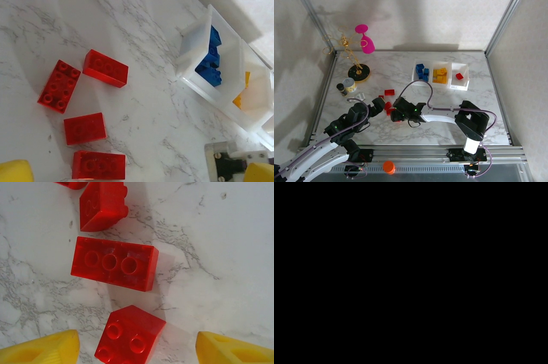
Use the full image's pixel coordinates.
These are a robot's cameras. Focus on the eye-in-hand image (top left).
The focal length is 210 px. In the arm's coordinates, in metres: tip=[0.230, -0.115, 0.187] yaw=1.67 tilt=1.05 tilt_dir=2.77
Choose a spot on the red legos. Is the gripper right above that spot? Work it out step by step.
Red legos: at (85, 128)
Going straight down, the gripper lands at: (35, 178)
Error right in the image ≈ 0.042 m
Error up in the image ≈ 0.060 m
Image right, in the arm's axes = (cos(yaw), sin(yaw)) = (cos(1.67), sin(1.67)) = (-0.099, 0.995)
Image up, in the arm's axes = (-sin(yaw), cos(yaw)) = (-0.995, -0.099)
Move = error right × image right + error up × image up = 0.042 × (-0.099, 0.995) + 0.060 × (-0.995, -0.099) = (-0.064, 0.036) m
New position = tip + move = (0.230, -0.115) + (-0.064, 0.036) = (0.166, -0.079) m
Length of the move = √((-0.064)² + 0.036²) = 0.073 m
Lined up (within 0.02 m)? 0.073 ≥ 0.02, so no
